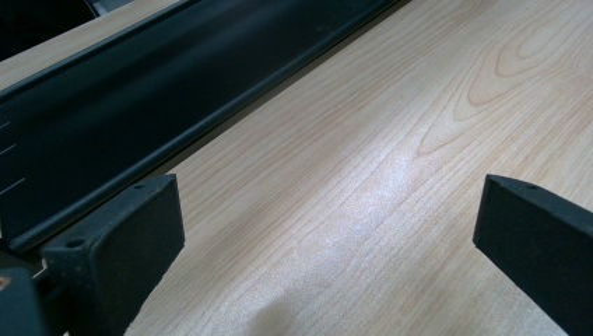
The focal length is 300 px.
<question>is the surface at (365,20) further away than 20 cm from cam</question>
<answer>yes</answer>
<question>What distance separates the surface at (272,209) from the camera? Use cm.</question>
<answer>18.2 cm from the camera.</answer>
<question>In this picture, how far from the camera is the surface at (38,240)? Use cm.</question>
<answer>17.5 cm from the camera.</answer>
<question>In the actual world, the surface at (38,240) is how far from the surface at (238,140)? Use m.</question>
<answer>Just about 0.133 m.</answer>
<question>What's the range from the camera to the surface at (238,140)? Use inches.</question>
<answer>8.8 in, roughly.</answer>
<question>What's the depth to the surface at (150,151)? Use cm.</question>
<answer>Depth: 20.9 cm.</answer>
